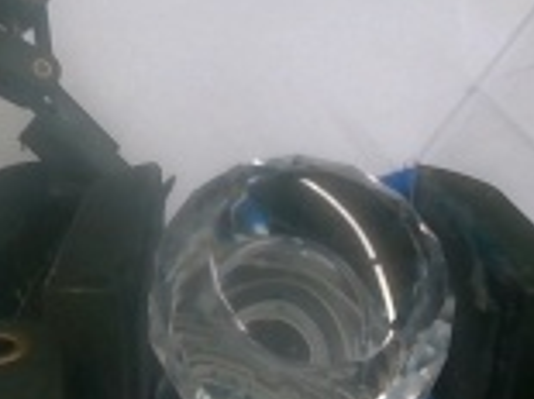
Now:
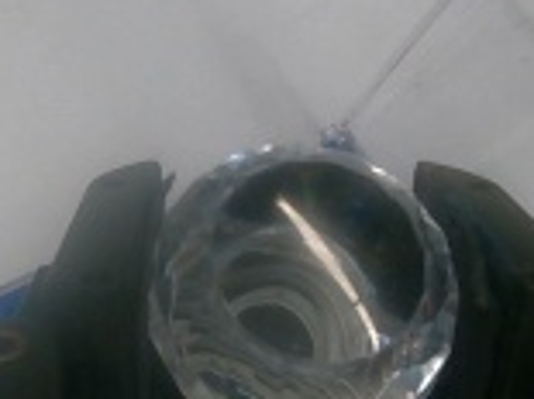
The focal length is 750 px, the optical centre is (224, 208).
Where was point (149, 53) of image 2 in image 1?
[300, 128]
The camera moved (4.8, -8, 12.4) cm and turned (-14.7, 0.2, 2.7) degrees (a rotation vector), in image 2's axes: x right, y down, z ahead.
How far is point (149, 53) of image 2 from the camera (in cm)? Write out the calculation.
Same point in image 1: (300, 128)
Lens distortion: small
Corrected for the turn = (300, 128) rotated by (14.7, -0.2, -2.7) degrees = (293, -80)
Disparity in x = 293 - 149 = 144 px
Pixels from centre = 293 - 224 = 69 px
Depth = (focal length · move right - pixels from centre · move ahead) / disparity = (750 · 4.8 - 69 · 12.4) / 144 = (3600 - 855.6) / 144 = 2744.4 / 144 = 19.1 cm
